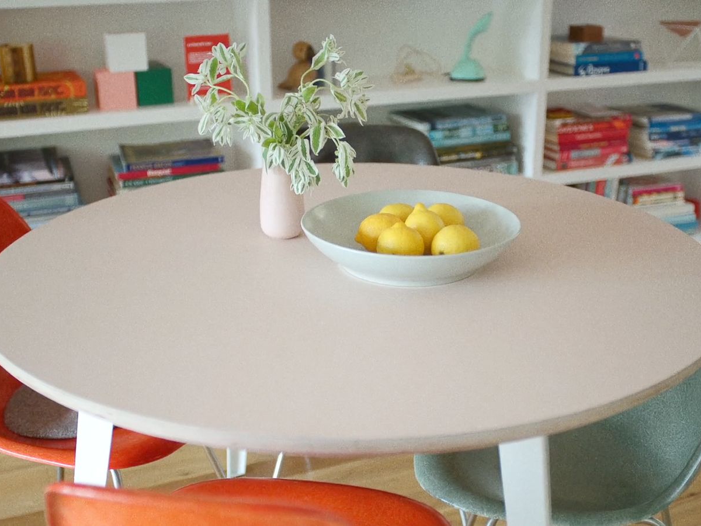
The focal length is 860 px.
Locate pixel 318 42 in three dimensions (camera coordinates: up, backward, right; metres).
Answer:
(0.77, -3.03, -0.11)

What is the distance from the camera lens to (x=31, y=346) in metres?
1.15

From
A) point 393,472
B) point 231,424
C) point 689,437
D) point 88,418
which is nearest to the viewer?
point 231,424

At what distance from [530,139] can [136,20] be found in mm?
1406

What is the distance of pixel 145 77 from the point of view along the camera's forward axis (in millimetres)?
2581

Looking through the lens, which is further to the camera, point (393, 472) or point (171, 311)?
point (393, 472)

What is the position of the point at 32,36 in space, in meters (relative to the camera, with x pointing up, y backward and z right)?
(0.70, -2.64, -0.98)

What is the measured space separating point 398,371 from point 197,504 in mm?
414

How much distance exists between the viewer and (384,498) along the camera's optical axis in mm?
1254

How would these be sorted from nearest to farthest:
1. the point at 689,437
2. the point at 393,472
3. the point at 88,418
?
the point at 88,418, the point at 689,437, the point at 393,472

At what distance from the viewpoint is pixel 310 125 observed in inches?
55.9

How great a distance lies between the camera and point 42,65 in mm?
2676

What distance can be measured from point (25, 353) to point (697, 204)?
324cm

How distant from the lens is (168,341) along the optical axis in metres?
1.16

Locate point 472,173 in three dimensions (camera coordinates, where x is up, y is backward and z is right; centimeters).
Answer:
(21, -201, 29)

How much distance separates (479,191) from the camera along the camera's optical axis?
1.85 m

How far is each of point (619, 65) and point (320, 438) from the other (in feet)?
8.48

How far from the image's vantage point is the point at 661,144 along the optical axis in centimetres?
337

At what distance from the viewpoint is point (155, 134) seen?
291 centimetres

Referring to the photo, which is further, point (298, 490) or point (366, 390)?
point (298, 490)

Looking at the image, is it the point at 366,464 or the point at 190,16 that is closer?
the point at 366,464

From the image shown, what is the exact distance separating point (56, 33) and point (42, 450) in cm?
164

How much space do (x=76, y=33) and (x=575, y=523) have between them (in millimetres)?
2155
